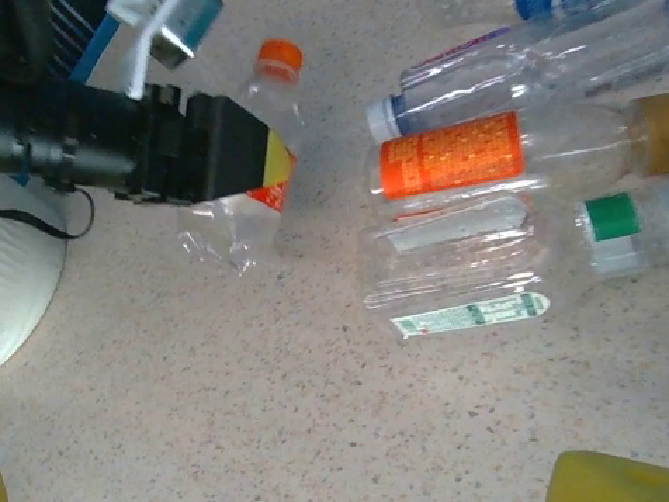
If the photo were rotated 180 degrees, which side of the orange label at (478, 151) would the green label at (612, 214) be on, right or left?
left
Is the statement 'the green label at (612, 214) is to the right of the gripper, as the camera sees it' true or false?
true
